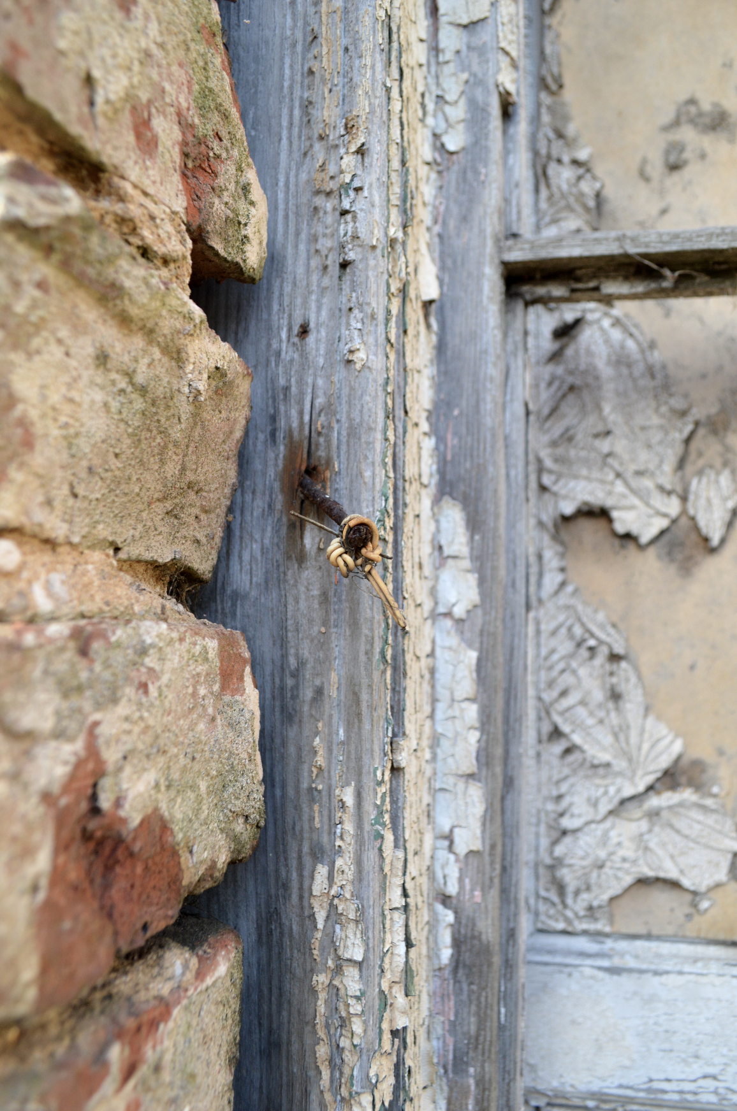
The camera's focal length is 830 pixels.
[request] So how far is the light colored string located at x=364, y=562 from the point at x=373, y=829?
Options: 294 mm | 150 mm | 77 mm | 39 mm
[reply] 77 mm
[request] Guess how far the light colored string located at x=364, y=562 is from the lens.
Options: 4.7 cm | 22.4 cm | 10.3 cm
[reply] 22.4 cm
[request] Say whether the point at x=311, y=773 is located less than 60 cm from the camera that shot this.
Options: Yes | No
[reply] Yes
